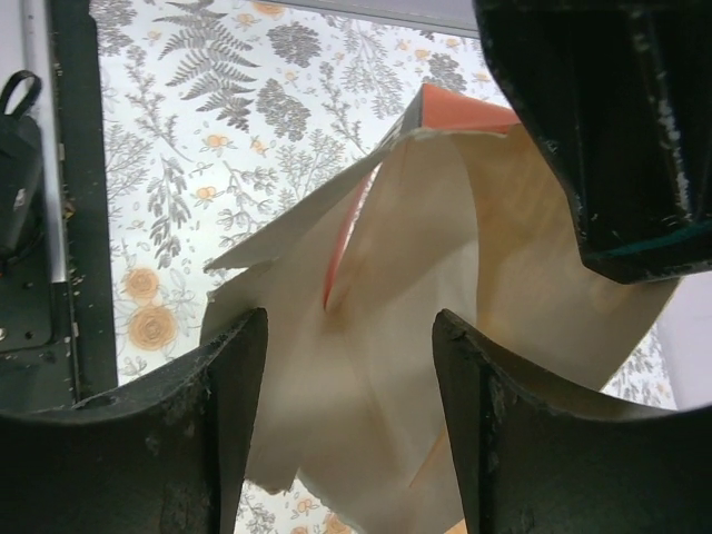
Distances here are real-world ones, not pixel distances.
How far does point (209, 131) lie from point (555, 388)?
436 mm

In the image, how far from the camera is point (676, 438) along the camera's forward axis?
0.139 ft

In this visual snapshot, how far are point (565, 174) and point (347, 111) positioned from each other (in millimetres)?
456

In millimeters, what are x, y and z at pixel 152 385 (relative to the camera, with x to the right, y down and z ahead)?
(-40, 23, 85)

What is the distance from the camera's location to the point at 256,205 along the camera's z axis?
1.464 ft

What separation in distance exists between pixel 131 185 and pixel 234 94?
14.5cm

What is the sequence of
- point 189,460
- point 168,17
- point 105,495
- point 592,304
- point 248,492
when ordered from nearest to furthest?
point 105,495, point 189,460, point 592,304, point 248,492, point 168,17

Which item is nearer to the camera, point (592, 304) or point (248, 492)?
point (592, 304)

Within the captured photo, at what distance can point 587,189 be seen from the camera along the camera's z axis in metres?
0.090

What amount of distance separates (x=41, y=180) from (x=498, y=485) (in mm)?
435

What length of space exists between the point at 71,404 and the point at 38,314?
7.8cm

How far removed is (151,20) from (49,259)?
26.3cm

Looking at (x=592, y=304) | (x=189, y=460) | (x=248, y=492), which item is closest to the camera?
(x=189, y=460)

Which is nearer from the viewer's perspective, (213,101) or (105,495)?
(105,495)

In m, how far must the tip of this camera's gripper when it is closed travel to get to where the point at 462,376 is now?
0.050

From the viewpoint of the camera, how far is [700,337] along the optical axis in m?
0.596

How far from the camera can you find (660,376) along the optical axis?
622 millimetres

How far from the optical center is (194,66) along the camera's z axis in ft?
1.474

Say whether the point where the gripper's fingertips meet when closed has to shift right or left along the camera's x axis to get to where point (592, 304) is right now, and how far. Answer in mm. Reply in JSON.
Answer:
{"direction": "right", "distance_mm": 67}

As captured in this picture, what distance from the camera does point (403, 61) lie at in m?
0.556

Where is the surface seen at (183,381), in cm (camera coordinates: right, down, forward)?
(-3.4, 2.3, 8.7)

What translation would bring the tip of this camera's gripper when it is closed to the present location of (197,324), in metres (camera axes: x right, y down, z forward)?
(-0.143, 0.034, 0.254)

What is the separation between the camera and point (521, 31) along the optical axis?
64 mm

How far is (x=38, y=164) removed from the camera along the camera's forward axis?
0.281m

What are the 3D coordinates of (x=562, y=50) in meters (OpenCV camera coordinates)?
(0.033, -0.034, 0.068)

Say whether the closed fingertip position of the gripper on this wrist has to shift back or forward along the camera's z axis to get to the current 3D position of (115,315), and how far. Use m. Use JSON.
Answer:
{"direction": "forward", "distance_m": 0.229}
